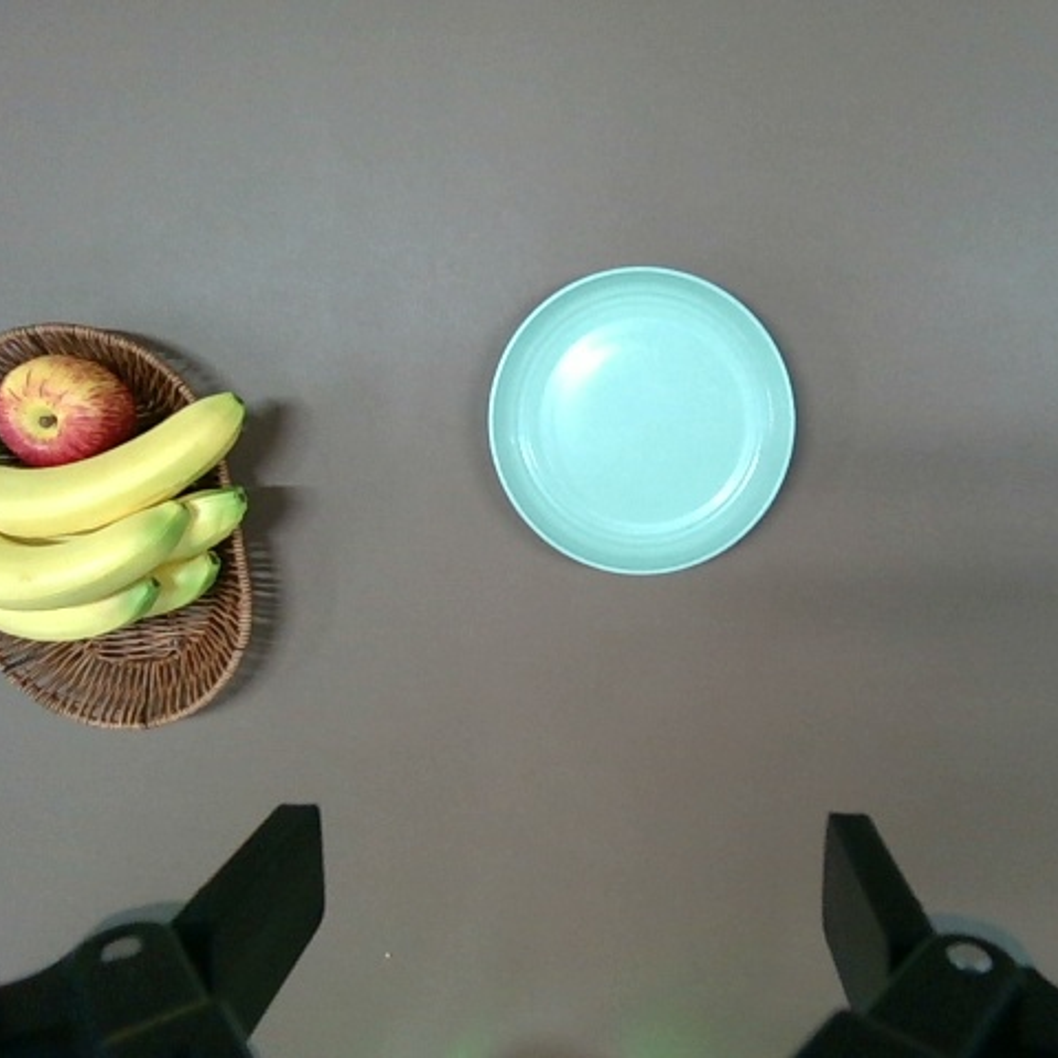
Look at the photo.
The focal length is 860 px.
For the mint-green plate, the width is 20 centimeters.
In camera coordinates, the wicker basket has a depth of 62 centimeters.
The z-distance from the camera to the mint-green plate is 58 centimeters.
